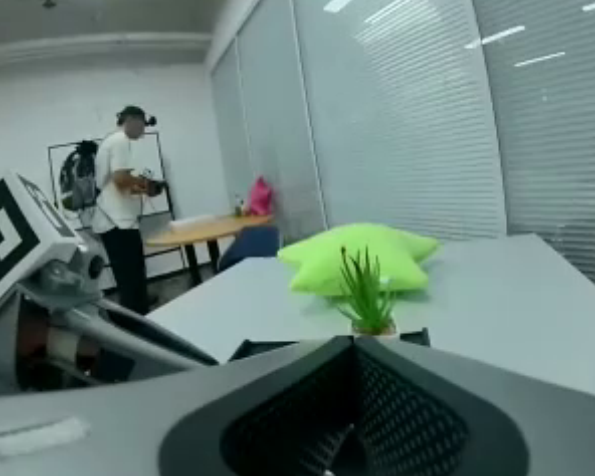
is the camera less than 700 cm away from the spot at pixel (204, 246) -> yes
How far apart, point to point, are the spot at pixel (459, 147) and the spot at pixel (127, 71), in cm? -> 356.0 cm
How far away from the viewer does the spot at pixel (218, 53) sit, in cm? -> 275.8 cm
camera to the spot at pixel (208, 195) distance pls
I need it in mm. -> 3471 mm
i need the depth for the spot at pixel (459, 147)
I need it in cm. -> 86.4 cm
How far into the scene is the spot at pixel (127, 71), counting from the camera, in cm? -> 296.8 cm
